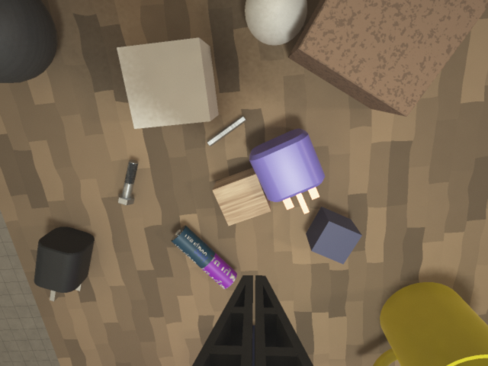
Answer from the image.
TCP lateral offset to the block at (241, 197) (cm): left 1
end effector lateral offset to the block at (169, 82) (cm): left 5
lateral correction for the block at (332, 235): right
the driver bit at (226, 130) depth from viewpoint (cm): 23
